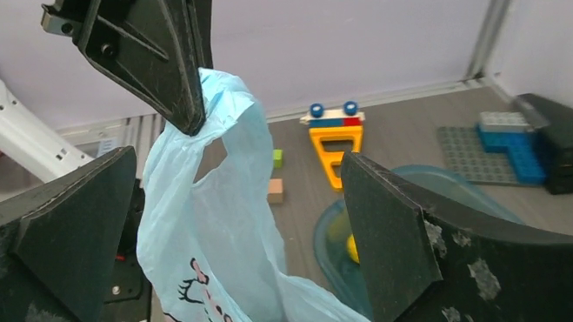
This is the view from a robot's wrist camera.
(1) What's the fingertip-to-target distance if the target is the bag at <210, 241>?
Solution: It measures 13.4 cm.
